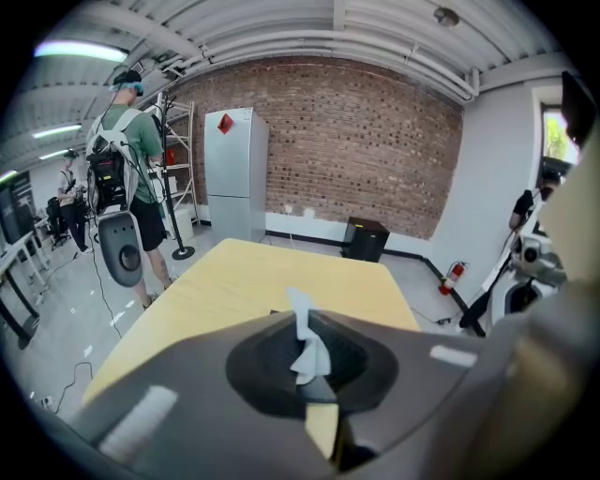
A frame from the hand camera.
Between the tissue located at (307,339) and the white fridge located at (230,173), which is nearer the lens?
The tissue sits closer.
